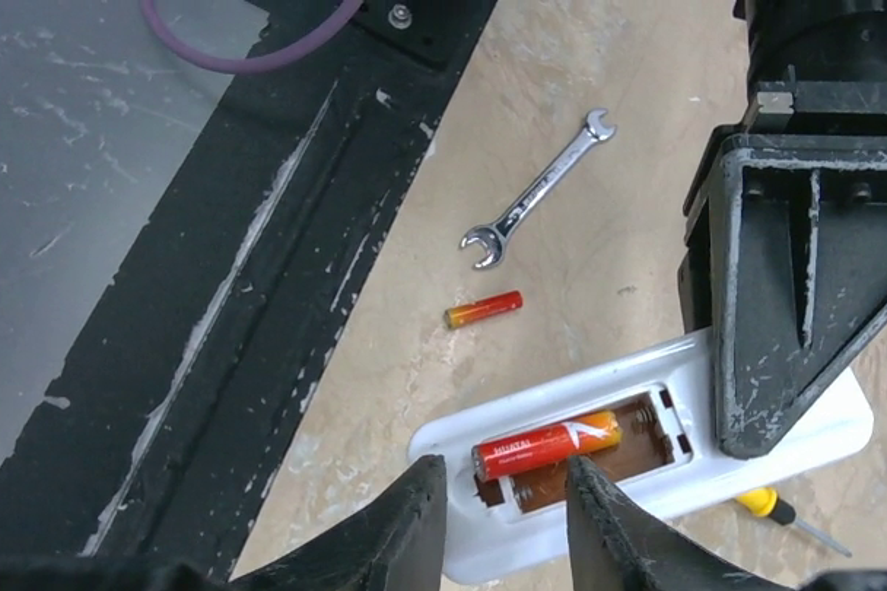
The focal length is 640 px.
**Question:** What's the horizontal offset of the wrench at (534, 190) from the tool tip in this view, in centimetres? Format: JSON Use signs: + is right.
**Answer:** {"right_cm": 1.4}

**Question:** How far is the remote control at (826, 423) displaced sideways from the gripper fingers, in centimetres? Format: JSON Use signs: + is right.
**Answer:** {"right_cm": 8.9}

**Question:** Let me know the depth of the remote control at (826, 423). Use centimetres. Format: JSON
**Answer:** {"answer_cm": 17.7}

